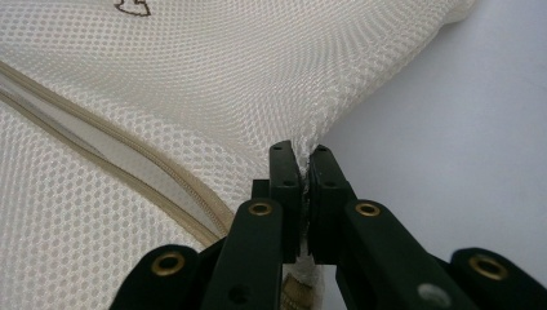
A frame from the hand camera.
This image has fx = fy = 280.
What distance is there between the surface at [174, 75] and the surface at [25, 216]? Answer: 11 centimetres
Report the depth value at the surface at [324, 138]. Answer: 17 centimetres
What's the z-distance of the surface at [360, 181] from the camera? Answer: 15 centimetres
